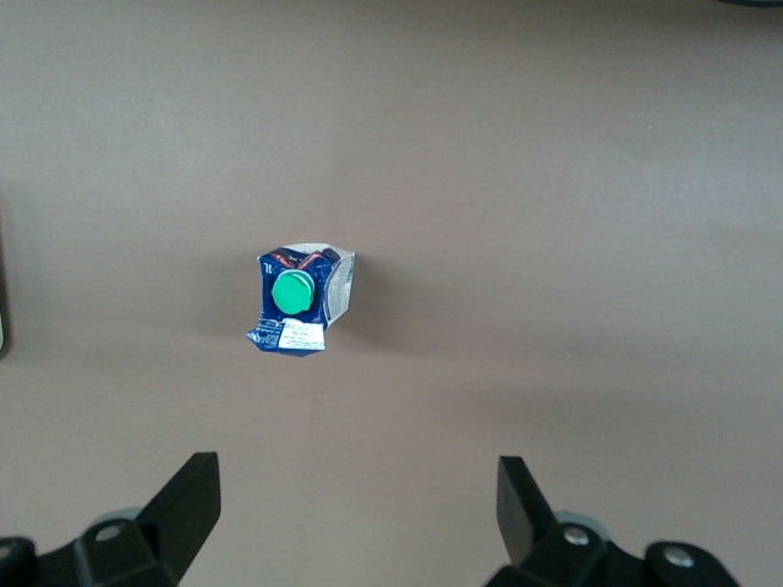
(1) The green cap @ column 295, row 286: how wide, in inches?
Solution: 1.3
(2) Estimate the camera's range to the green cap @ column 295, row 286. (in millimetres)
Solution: 358
